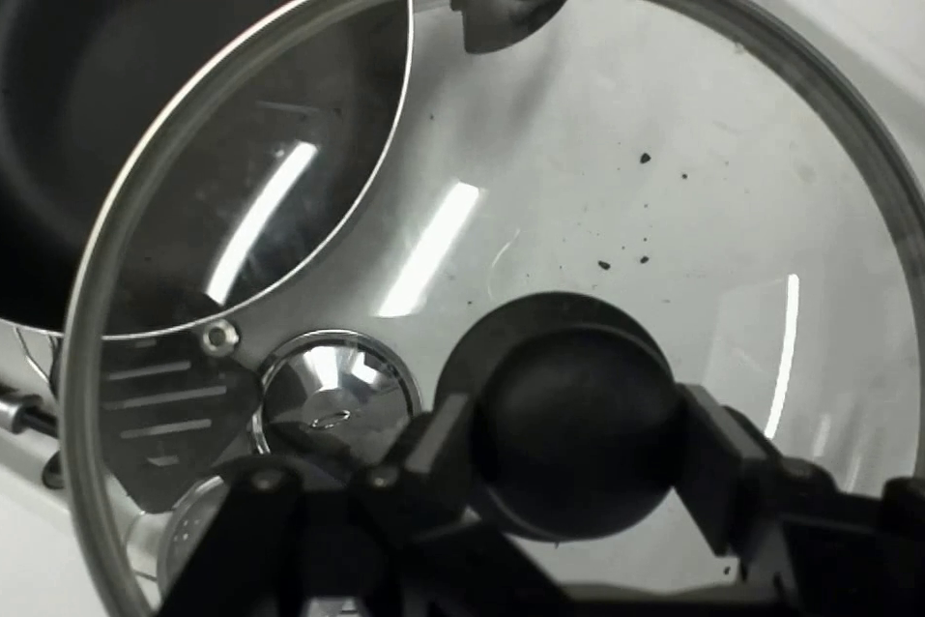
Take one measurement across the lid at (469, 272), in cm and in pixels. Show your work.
Physical size ~ 24.4 cm
Edge pixels: (65, 349), (917, 187)
Size in the image = sqrt((917 - 65)**2 + (349 - 187)**2) = 867 px
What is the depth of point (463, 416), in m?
0.157
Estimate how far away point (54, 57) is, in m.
0.380
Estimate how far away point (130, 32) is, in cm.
37.9
